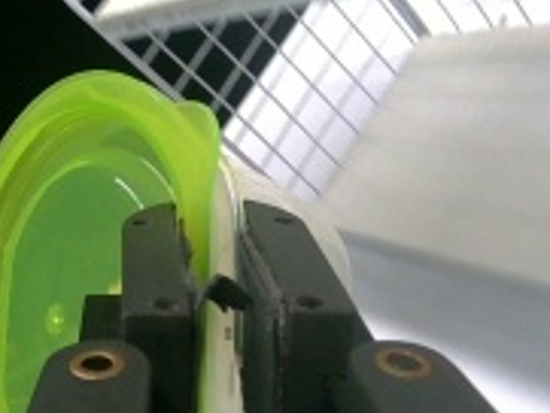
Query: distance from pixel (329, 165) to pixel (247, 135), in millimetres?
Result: around 124 millimetres
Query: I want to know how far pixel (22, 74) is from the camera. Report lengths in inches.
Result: around 43.4 inches
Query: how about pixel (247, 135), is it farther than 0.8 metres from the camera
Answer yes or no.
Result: no
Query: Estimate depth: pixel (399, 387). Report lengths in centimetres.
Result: around 7.1 centimetres
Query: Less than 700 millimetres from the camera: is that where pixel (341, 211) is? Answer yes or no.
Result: yes
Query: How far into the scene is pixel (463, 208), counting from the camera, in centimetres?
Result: around 36.6 centimetres
